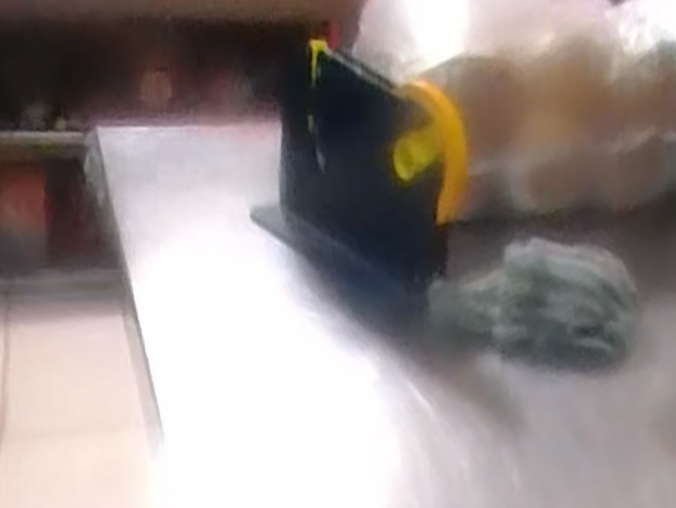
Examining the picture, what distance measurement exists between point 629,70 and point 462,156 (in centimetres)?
24.0

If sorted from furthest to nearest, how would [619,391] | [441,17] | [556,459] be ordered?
[441,17] > [619,391] > [556,459]

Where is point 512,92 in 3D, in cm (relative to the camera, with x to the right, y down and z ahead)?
(12.8, -11.8, 72.5)

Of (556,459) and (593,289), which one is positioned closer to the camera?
(556,459)

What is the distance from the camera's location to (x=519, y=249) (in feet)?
2.114

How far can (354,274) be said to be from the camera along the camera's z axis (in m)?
0.761

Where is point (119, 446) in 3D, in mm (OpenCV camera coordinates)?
(-317, 280, 1473)

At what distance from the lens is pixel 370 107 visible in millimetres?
691

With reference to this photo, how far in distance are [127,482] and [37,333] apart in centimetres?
67.3

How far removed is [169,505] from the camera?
4.822 feet

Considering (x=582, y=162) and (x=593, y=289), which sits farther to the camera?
(x=582, y=162)

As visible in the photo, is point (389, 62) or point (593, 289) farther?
point (389, 62)

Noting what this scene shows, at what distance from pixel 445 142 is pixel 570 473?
20.5 cm

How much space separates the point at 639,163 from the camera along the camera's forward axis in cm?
78.7

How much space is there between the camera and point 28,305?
215.8 cm

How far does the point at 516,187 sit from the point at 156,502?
91.3cm

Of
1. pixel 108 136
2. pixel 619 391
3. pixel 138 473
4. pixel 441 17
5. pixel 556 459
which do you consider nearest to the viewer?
pixel 556 459

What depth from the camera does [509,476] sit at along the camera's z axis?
1.691 feet

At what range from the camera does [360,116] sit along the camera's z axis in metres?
0.704

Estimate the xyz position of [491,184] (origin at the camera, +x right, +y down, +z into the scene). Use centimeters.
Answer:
(11.9, -5.4, 76.2)

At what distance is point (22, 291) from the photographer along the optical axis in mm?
2141

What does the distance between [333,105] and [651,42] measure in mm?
264

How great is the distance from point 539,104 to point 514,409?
263 mm
